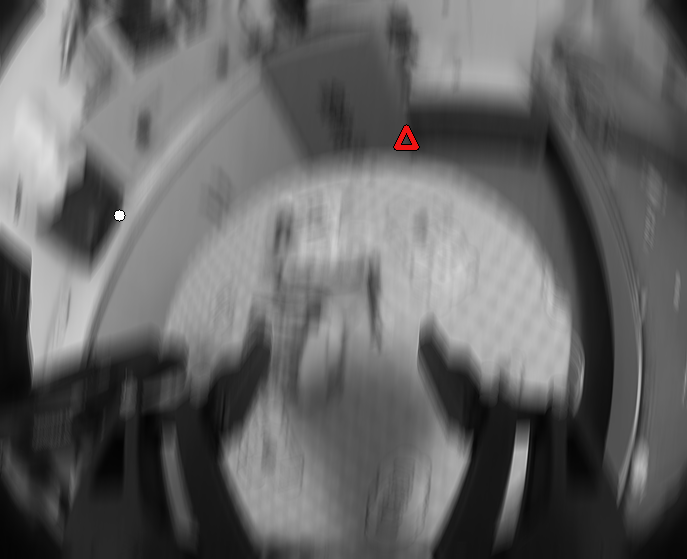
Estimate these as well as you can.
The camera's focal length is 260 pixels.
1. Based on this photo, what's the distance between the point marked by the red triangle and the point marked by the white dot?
1.141 m
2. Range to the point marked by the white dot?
0.530 m
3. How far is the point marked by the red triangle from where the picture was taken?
1.076 m
